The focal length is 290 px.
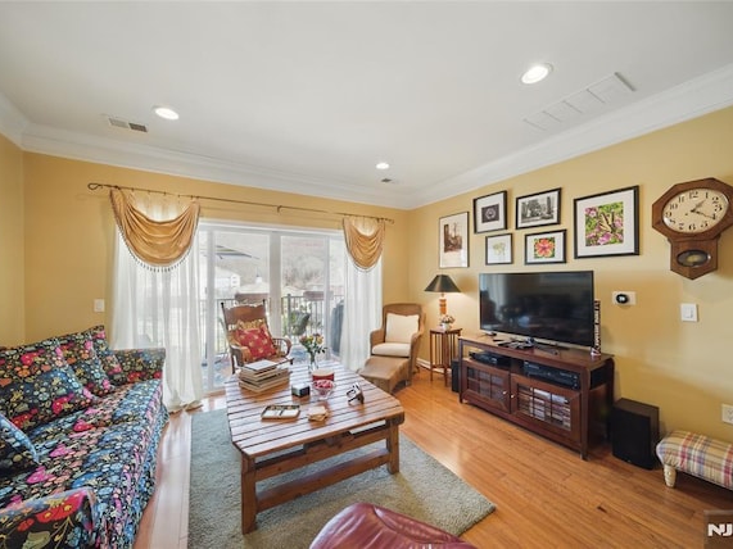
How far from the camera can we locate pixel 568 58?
172 cm

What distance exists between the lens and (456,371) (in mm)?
3424

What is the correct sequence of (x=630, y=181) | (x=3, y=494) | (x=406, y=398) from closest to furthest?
(x=3, y=494), (x=630, y=181), (x=406, y=398)

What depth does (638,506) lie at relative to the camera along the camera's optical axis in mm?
1691

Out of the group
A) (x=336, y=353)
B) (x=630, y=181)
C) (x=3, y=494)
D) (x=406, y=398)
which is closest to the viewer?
(x=3, y=494)

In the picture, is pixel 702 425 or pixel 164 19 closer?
pixel 164 19

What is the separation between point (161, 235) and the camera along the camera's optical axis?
2.98 m

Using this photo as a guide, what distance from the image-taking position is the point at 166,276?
10.0ft

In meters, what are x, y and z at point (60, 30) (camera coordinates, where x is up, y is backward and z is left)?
(1.30, -1.60, 1.62)

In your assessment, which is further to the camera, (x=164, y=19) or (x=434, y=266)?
(x=434, y=266)

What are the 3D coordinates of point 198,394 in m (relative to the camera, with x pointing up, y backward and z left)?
(-1.28, -3.16, 1.79)

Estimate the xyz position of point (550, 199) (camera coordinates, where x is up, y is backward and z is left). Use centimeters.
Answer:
(75, -285, -183)

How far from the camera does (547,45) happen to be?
1628 millimetres

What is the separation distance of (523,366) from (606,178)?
179 centimetres

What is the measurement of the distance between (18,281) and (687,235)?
16.9 ft

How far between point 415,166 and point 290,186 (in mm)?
1586

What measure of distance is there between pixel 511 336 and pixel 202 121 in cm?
361

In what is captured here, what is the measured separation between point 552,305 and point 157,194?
4.00 meters

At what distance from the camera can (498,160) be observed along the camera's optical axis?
10.5 ft

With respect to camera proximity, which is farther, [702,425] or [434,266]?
[434,266]

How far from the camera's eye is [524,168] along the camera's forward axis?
3070 millimetres

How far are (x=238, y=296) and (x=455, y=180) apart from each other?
10.3ft

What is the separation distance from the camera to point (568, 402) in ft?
7.33
